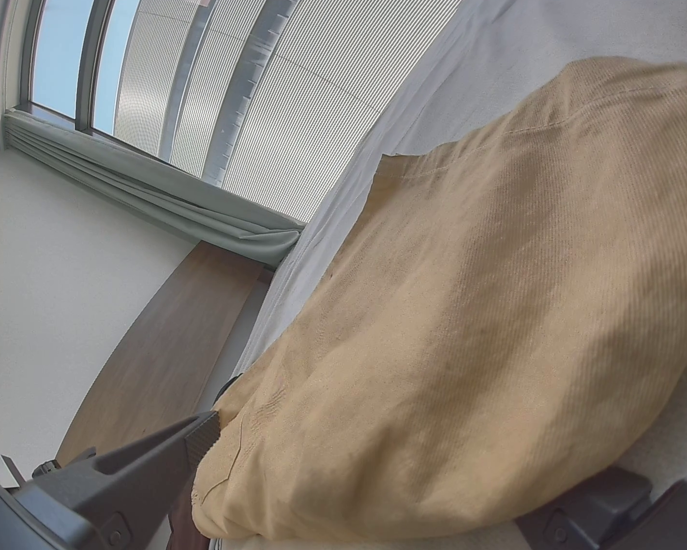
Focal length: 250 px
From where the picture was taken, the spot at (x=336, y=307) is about 6.9 inches away.
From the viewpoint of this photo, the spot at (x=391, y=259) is 5.7 inches away.
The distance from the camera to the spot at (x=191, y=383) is 31.4 inches.
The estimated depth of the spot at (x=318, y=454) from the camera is 2.8 inches.
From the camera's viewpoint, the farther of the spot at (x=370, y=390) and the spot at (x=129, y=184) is the spot at (x=129, y=184).
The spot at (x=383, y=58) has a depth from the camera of 32.1 inches.
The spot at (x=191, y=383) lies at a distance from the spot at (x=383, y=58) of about 57.6 inches.
